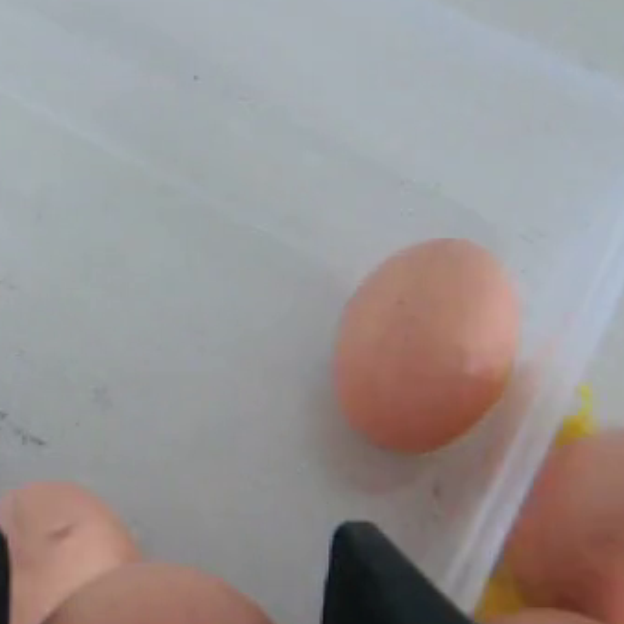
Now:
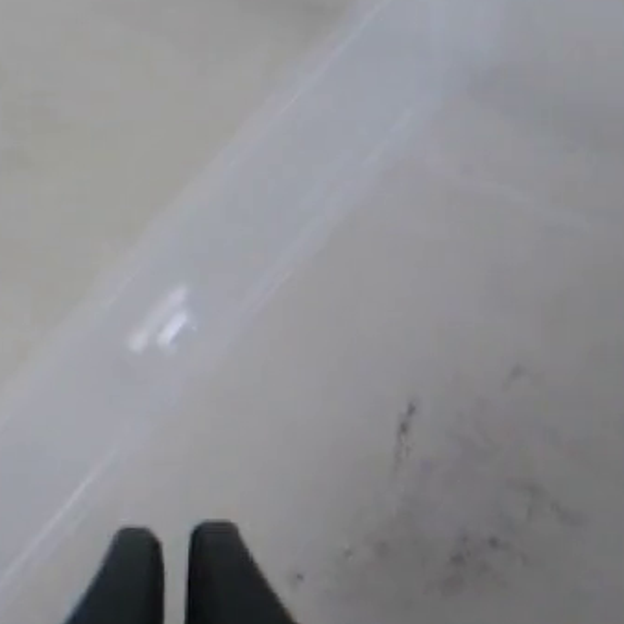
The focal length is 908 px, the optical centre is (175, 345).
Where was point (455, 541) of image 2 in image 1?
out of view
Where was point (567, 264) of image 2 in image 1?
[50, 178]
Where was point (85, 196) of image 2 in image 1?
out of view
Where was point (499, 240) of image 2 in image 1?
out of view
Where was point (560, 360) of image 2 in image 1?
[36, 278]
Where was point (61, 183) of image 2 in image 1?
out of view
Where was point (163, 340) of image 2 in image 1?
out of view
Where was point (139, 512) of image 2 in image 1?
out of view
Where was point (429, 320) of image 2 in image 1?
out of view
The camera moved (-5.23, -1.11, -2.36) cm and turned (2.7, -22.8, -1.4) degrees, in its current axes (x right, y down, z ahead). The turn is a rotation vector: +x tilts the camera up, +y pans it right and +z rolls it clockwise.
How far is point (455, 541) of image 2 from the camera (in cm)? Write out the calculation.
In image 1: out of view, so can't triangulate
Depth ≈ 26.0 cm
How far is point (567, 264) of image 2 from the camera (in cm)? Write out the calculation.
In image 1: (50, 178)
Lens distortion: small
Corrected for the turn = (50, 178) rotated by (-2.7, 22.8, 1.4) degrees = (421, 220)
Parallax in x = 421 - 567 = -146 px
Pixels from centre = 421 - 175 = 246 px
Depth = (focal length * move right - pixels from centre * move ahead) / parallax = (908 * (-5.23) - 246 * (-2.36)) / (-146) = (-4748.84 - (-580.56)) / (-146) = -4168.28 / (-146) = 28.5 cm
